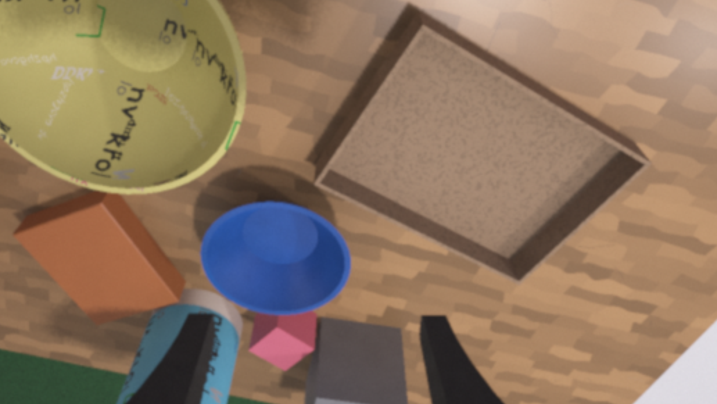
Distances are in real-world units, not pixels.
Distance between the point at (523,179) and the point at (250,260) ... 17.6 cm
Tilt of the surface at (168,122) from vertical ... 36 degrees
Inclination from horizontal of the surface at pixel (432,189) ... 0 degrees
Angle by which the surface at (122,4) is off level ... 0 degrees
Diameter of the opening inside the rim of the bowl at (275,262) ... 8.2 cm
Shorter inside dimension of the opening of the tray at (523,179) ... 10.0 cm
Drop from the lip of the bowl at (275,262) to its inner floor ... 2.5 cm
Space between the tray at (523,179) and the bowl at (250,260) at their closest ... 1.4 cm
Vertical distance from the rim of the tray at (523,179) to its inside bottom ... 1.9 cm
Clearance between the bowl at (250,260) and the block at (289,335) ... 1.3 cm
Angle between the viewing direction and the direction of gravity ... 36 degrees
